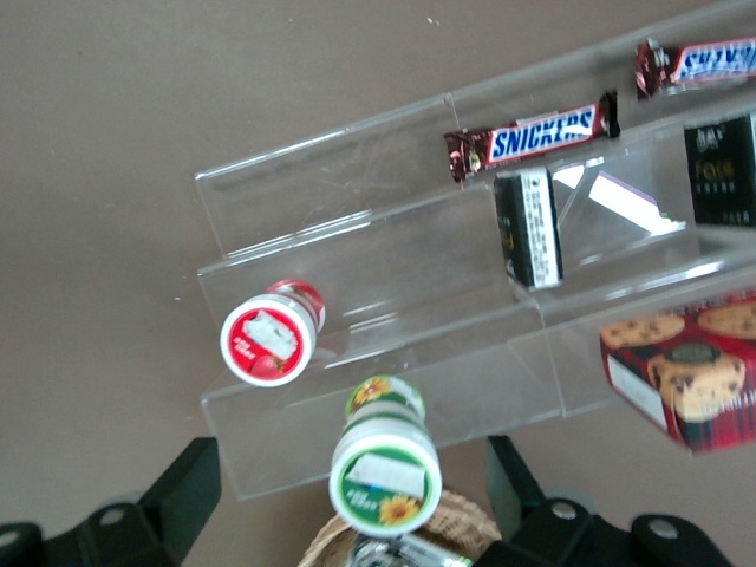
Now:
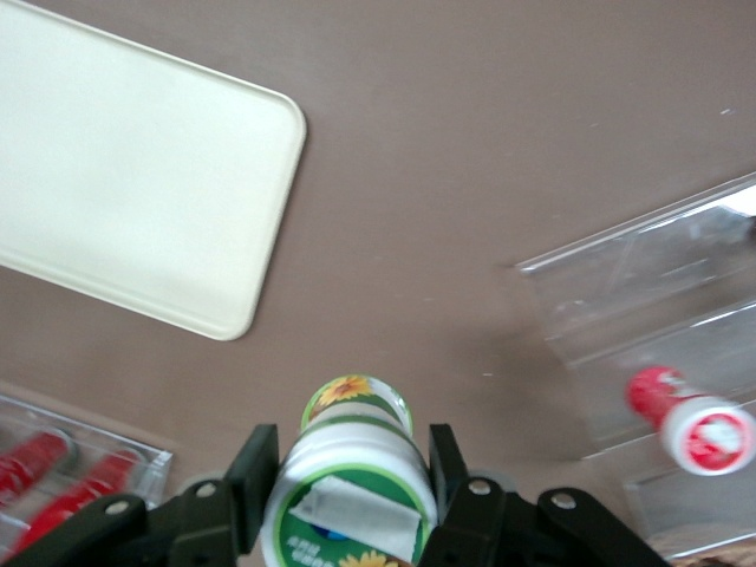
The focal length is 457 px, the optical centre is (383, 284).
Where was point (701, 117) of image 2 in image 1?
[405, 23]
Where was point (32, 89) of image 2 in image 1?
out of view
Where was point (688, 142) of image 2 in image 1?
[392, 50]
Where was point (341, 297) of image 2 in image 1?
[11, 194]
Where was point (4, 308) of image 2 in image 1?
out of view
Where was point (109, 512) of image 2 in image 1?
on the gripper
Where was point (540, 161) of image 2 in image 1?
[231, 56]
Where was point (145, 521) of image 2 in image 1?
on the gripper
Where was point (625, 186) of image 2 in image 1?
[325, 93]
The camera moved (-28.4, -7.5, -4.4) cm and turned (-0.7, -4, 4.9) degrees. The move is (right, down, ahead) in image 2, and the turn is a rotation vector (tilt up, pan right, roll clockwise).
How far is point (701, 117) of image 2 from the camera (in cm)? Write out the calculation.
Same point in image 1: (405, 23)
Lens distortion: small
Corrected for the turn = (405, 23) rotated by (0.7, 4, -4.9) degrees = (414, 12)
Parallax in x = 414 - 701 = -287 px
Pixels from centre = 414 - 383 = 31 px
Depth = (focal length × move right - pixels from centre × move ahead) / parallax = (457 × (-28.4) - 31 × (-4.4)) / (-287) = (-12978.8 - (-136.4)) / (-287) = -12842.4 / (-287) = 44.7 cm
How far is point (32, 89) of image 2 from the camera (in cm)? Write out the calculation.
Same point in image 1: out of view, so can't triangulate
Depth by eye ≈ 47.1 cm
